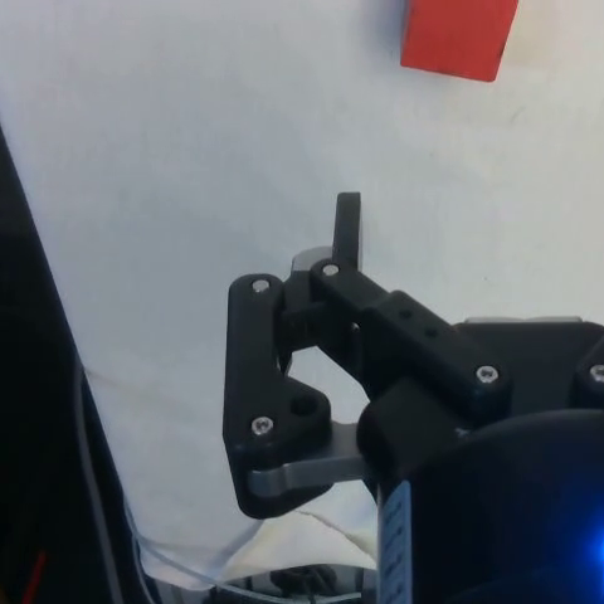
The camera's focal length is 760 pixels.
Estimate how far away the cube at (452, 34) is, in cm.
36.2
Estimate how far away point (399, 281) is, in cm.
54.4
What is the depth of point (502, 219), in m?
0.508
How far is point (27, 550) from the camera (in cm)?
100.3
